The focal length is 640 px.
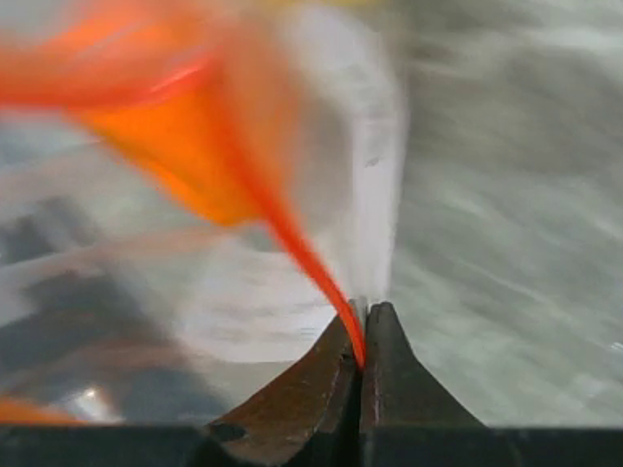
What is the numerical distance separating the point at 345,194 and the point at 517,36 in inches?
4.13

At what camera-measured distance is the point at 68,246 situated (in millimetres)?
472

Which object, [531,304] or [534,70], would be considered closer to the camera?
[534,70]

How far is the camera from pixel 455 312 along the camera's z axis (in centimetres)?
27.3

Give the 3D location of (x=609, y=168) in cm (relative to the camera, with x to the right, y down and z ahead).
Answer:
(10.4, -2.3, 21.1)

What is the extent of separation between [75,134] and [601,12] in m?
0.333

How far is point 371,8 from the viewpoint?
0.230 metres

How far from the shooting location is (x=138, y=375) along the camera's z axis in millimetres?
452

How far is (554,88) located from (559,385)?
4.73 inches

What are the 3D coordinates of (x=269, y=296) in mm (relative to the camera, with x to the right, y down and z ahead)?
(-22, 34, 352)

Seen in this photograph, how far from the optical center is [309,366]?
4.02 inches

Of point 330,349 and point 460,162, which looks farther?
point 460,162

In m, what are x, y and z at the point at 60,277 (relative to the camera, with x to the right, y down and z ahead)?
(-0.179, 0.031, 0.481)

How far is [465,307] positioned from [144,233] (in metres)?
0.221

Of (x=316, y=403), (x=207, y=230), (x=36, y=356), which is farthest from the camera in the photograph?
(x=36, y=356)

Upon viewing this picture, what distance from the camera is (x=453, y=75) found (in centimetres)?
24.0

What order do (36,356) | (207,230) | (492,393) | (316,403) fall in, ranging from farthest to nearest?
(36,356) → (207,230) → (492,393) → (316,403)

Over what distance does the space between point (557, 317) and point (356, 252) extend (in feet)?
0.319

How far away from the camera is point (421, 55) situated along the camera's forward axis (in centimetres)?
24.7

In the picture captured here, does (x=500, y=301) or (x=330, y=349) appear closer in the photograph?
(x=330, y=349)

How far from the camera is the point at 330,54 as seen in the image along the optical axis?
0.784 ft

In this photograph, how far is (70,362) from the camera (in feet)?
1.464

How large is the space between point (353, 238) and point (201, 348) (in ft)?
0.512
